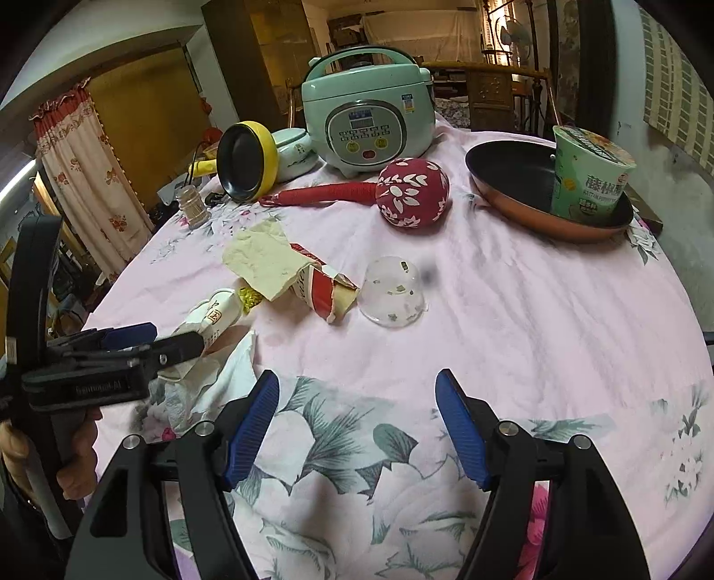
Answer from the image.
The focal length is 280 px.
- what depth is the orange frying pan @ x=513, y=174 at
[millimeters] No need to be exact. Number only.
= 343
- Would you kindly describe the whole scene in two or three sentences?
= A table covered with a pale pink floral cloth stands in a home-like room with a patterned curtain on the left. On it are a green appliance that looks like a rice cooker, two pans, a red item with a round patterned head, and some crumpled wrappers. A gripper's jaws are in the foreground, and a hand holds another gripper on the left.
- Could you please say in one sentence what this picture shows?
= Black grippers with blue pads reach over a cloth-covered table holding cookware, a green appliance, a paper cup and some crumpled wrappers.
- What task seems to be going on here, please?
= Possibly clearing items off a table
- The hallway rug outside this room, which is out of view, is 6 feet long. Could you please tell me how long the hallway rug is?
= 6 feet
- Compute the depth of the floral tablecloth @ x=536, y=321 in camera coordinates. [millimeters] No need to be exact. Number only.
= 190
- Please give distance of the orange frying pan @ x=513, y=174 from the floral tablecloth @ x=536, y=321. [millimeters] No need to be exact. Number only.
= 282
